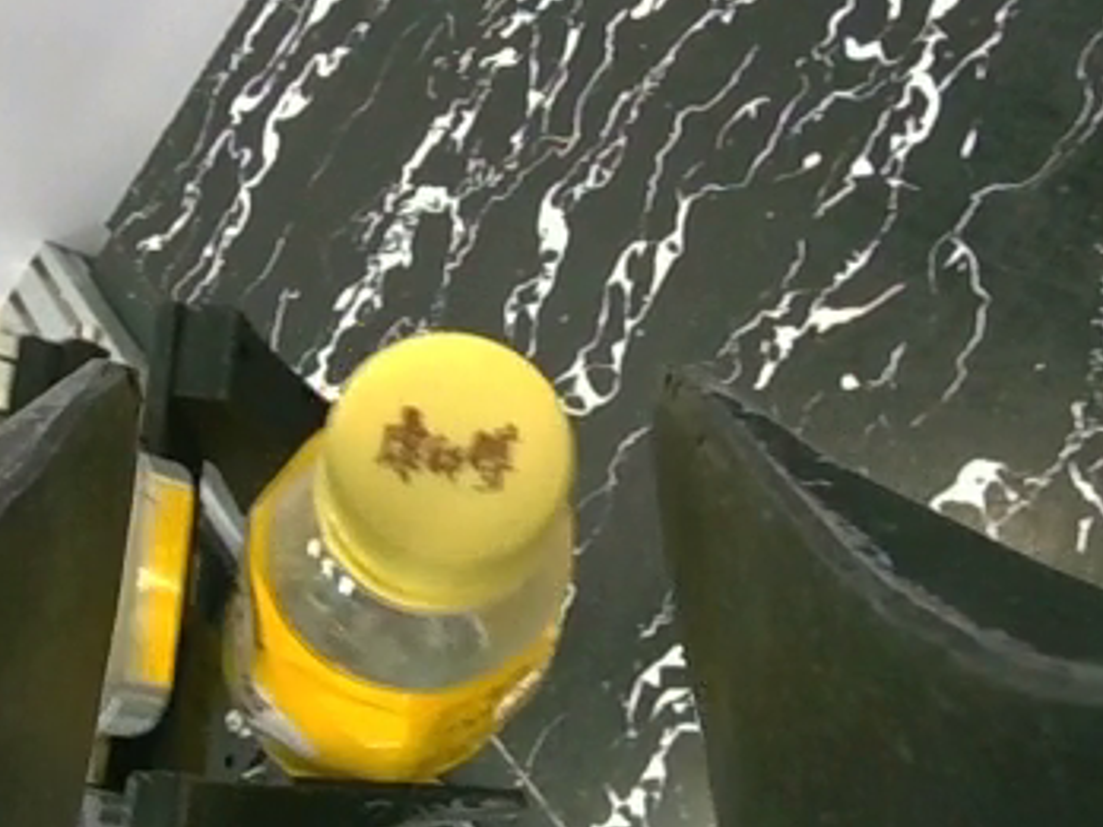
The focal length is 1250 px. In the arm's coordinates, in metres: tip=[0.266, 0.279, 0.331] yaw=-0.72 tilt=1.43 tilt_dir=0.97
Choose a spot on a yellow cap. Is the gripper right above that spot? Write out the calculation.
Yellow cap: at (442, 492)
Spot straight below the gripper: (403, 401)
Error right in the image ≈ 0.001 m
Error up in the image ≈ -0.011 m
Image right, in the arm's axes = (cos(yaw), sin(yaw)) = (cos(-0.72), sin(-0.72)) = (0.752, -0.659)
Image up, in the arm's axes = (-sin(yaw), cos(yaw)) = (0.659, 0.752)
Move = error right × image right + error up × image up = 0.001 × (0.752, -0.659) + (-0.011) × (0.659, 0.752) = (-0.006, -0.009) m
Target = tip + move = (0.266, 0.279) + (-0.006, -0.009) = (0.260, 0.270) m
Length of the move = √((-0.006)² + (-0.009)²) = 0.011 m
Lined up (within 0.02 m)? 0.011 < 0.02, so yes
